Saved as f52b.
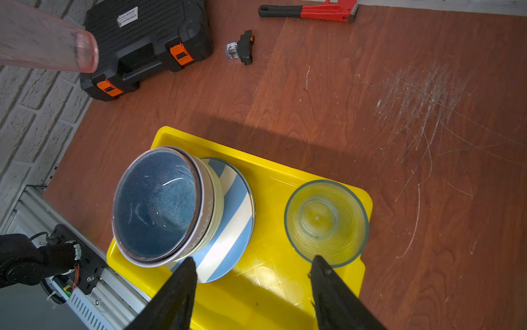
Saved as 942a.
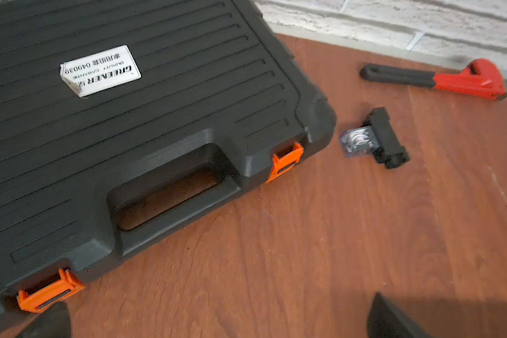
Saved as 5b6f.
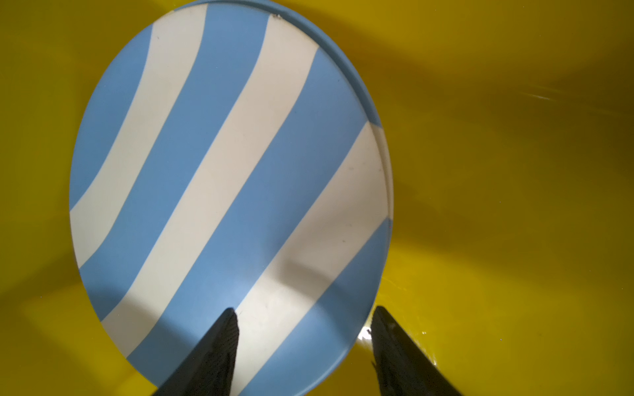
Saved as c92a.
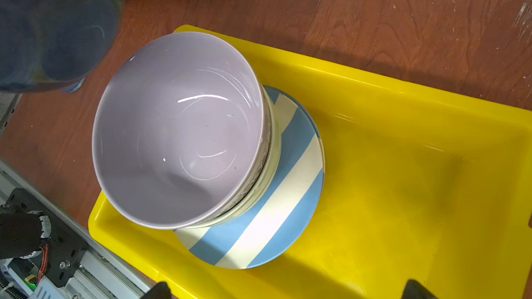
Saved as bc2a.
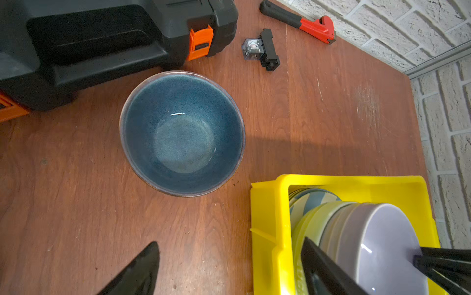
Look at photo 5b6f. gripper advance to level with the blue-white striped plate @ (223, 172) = 5 centimetres
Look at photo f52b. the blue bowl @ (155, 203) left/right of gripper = Left
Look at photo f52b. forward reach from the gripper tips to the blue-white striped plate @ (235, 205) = 20 centimetres
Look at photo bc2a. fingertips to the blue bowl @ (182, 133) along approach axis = 18 centimetres
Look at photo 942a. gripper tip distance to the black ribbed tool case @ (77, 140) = 21 centimetres
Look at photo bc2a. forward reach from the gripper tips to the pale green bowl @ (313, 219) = 9 centimetres
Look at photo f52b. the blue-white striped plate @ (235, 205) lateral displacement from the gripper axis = 3 centimetres to the left
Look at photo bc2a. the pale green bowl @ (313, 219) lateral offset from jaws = 10 centimetres to the right
